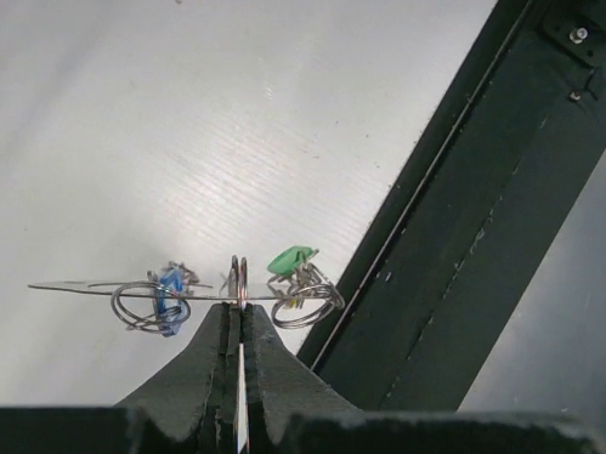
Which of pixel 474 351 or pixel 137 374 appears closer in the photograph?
pixel 137 374

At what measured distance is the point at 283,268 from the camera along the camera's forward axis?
0.43m

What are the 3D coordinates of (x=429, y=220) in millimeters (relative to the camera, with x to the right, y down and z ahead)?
(109, -5, 474)

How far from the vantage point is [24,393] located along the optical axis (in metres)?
0.38

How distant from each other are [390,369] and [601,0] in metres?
0.39

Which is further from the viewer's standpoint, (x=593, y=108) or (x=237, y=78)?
(x=593, y=108)

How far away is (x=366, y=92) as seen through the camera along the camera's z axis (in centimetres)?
46.3

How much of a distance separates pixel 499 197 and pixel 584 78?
141 mm

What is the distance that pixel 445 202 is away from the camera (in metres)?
0.48

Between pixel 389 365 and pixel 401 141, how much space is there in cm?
19.3

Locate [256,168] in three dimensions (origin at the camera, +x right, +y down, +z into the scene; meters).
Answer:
(-0.039, -0.048, 0.436)

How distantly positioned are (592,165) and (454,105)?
0.476 ft

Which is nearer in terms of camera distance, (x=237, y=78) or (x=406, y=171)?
(x=237, y=78)

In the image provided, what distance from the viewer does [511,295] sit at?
1.610 feet

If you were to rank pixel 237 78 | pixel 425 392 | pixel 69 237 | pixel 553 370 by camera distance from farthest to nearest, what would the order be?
1. pixel 553 370
2. pixel 425 392
3. pixel 237 78
4. pixel 69 237

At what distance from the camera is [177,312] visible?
16.16 inches

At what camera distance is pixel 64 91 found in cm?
39.9

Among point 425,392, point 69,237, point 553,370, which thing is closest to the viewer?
point 69,237

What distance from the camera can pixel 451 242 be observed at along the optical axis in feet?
1.57

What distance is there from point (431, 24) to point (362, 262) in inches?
8.56

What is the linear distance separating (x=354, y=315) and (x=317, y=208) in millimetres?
96

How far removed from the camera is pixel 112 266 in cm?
40.3

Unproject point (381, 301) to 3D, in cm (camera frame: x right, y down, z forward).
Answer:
(6.6, 6.4, 46.0)
